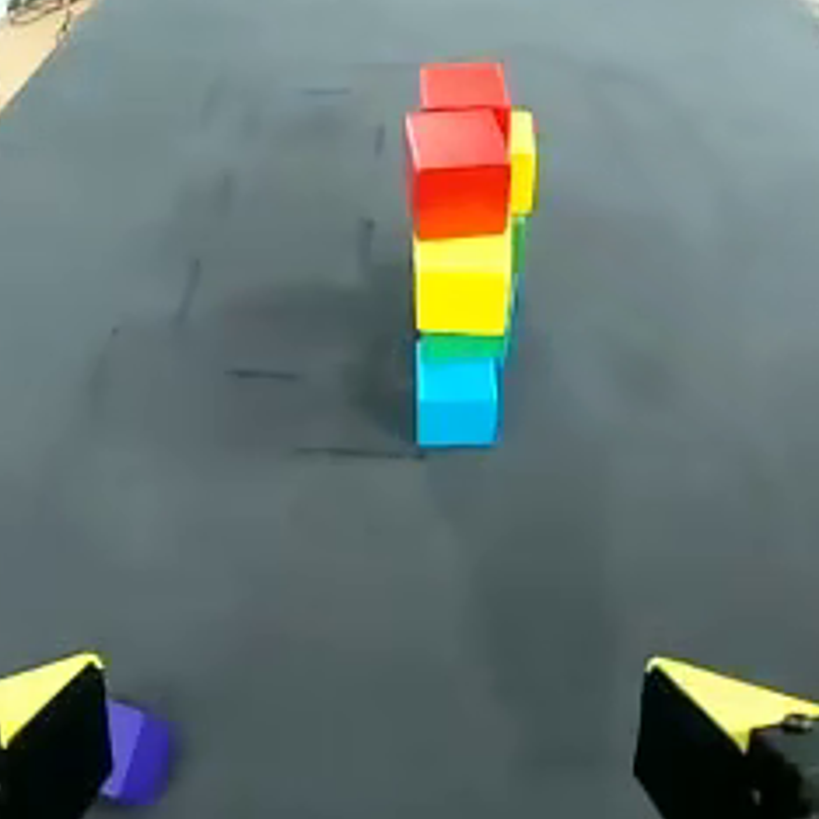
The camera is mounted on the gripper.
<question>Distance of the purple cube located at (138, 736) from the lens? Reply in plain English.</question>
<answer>About 204 mm from the camera.</answer>
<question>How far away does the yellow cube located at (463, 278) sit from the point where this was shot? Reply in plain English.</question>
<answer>Around 230 mm.</answer>
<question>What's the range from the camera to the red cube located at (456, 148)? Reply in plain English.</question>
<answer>I'd say 215 mm.</answer>
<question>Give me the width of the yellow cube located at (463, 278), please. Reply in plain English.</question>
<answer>Roughly 30 mm.</answer>
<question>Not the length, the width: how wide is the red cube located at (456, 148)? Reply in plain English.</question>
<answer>Looks like 30 mm.</answer>
